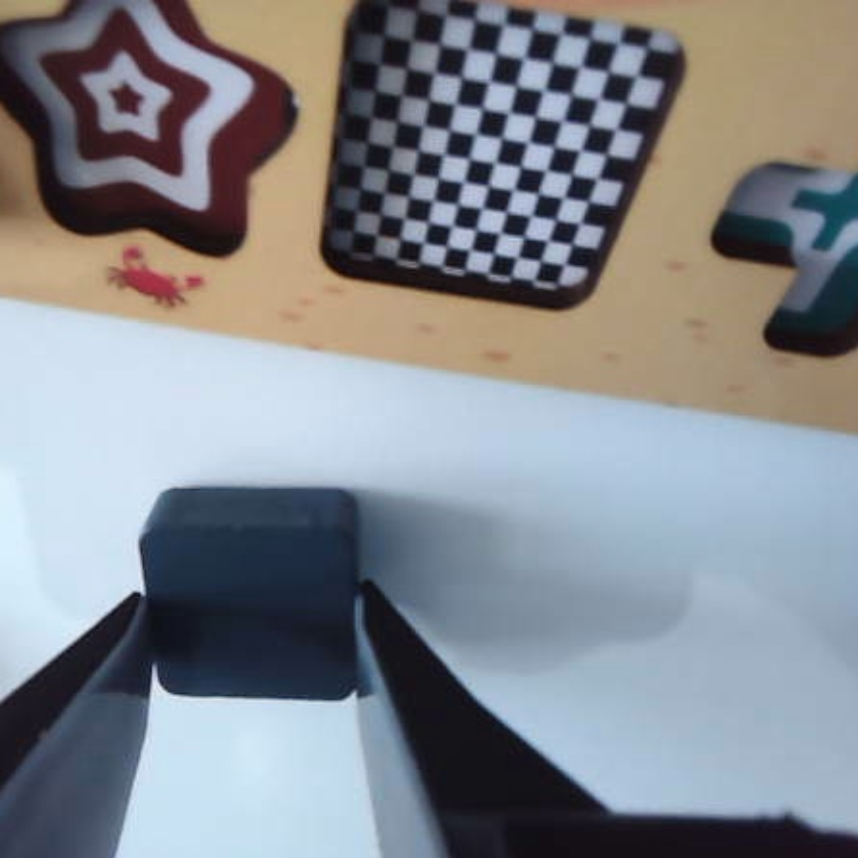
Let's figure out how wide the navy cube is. 1.2 in
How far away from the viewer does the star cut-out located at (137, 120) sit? 4.1 in
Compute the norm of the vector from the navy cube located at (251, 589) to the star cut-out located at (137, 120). 2.5 in
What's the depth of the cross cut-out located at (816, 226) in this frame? 4.1 in
